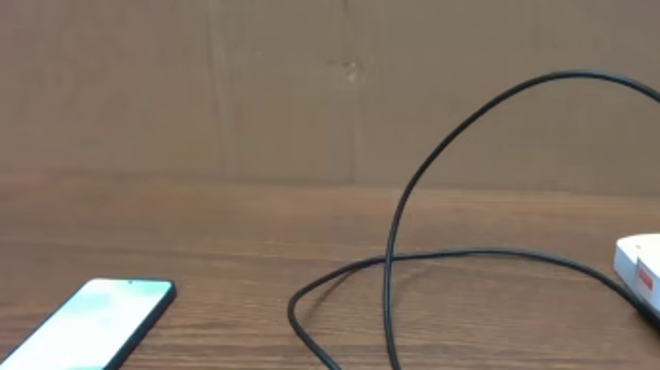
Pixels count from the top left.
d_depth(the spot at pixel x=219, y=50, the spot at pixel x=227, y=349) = 23.5 cm.
